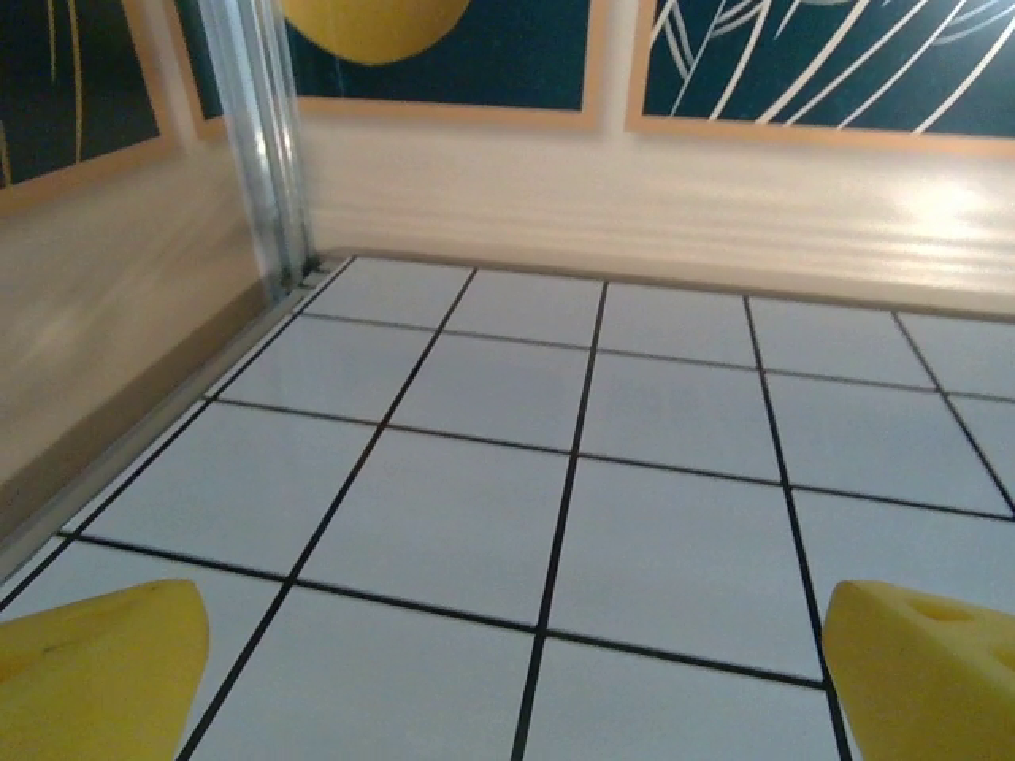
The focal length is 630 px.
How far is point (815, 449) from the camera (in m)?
0.31
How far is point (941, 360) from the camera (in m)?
0.38
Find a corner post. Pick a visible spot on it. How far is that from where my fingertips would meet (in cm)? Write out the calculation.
Where the fingertips would meet: at (514, 612), depth ≈ 9.4 cm
Corner post: at (262, 143), depth ≈ 45.8 cm
Ahead = object depth − fingertip depth = 45.8 − 9.4 = 36.4 cm
Right of the fingertips ≈ -17.9 cm
Down from the fingertips ≈ -21.1 cm
Total distance = √(ahead² + right² + down²) = √(36.4² + (-17.9)² + (-21.1)²) = 45.7 cm
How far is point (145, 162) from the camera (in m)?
0.38
